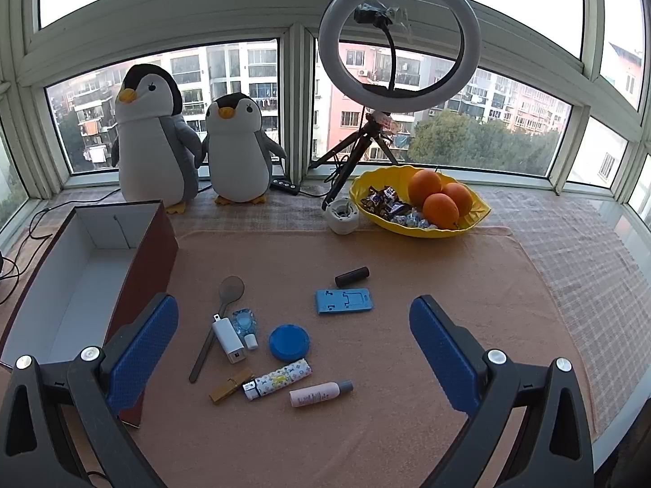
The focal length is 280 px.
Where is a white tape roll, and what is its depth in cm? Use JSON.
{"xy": [341, 216], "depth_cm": 47.9}
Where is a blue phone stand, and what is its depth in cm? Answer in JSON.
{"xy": [343, 301], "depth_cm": 37.0}
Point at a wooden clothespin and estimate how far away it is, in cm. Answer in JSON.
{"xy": [230, 386], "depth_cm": 26.8}
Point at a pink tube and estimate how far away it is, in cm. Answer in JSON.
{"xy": [320, 392], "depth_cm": 25.8}
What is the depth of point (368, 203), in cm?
50.0
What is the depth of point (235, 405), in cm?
25.9
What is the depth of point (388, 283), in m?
0.40
